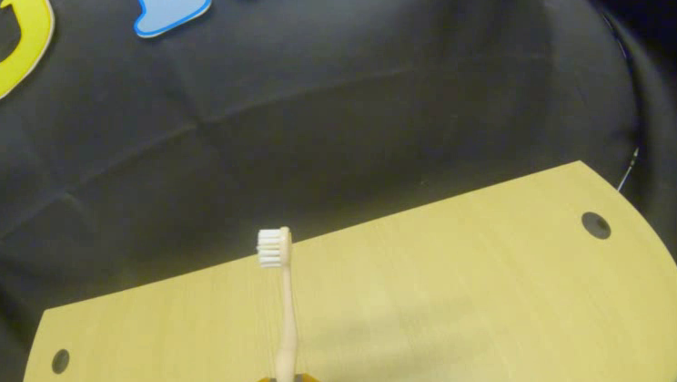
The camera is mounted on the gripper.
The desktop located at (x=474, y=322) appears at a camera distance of 24.4 centimeters.
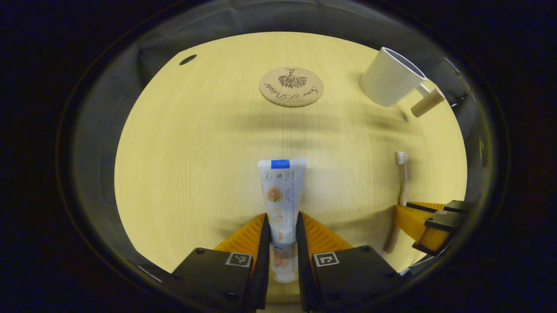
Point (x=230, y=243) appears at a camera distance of 7.9 centimeters.
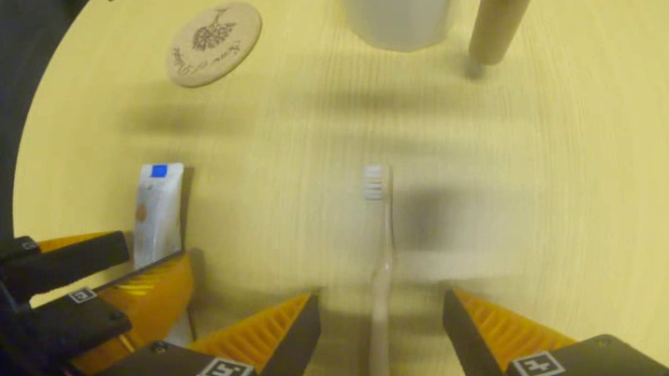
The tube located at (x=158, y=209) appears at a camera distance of 17.2 centimeters.
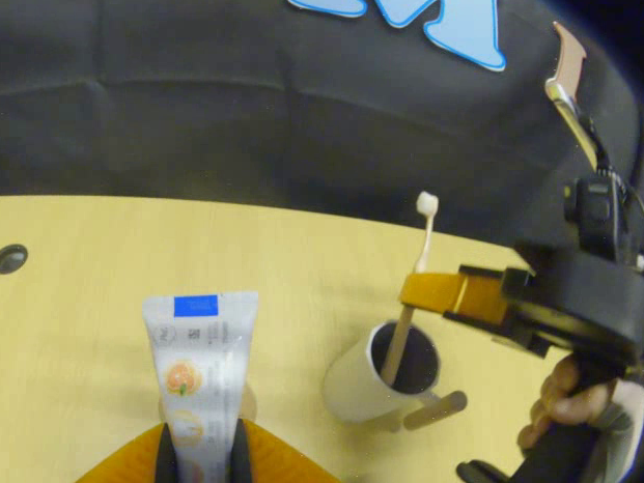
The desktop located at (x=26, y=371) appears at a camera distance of 21.0 centimeters.
